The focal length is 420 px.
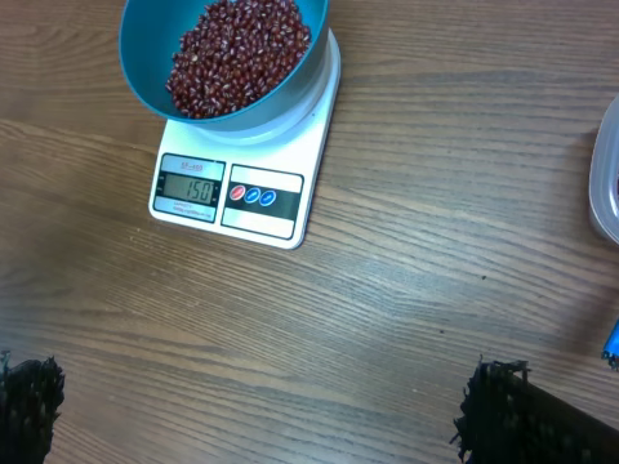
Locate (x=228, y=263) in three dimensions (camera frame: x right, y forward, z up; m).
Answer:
(-0.074, 0.376, -0.029)

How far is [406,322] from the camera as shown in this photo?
13.20 inches

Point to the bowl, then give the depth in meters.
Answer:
[137, 52], 0.328 meters

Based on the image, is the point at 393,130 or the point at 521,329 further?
the point at 393,130

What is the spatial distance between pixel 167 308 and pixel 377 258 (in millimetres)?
198

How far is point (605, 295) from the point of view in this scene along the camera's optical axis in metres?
0.310

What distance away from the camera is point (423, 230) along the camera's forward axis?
34.3 cm

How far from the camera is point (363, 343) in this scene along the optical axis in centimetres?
34.1

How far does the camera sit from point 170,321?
1.250 feet

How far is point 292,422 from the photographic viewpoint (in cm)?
34.3

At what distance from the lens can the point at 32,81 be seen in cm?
46.7

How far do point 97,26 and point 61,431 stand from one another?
1.447 feet

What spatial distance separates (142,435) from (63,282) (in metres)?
0.175

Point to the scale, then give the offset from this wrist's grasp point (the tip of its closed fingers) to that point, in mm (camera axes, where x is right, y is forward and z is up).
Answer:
(265, 193), offset (-29, 263, 67)

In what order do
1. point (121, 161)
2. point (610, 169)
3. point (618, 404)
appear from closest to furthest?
point (610, 169)
point (618, 404)
point (121, 161)

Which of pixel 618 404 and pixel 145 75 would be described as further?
pixel 145 75

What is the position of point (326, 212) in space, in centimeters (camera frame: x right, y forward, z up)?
(1.4, 36.3, 1.7)

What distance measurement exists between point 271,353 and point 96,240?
0.717 feet

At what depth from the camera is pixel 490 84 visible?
0.349 meters
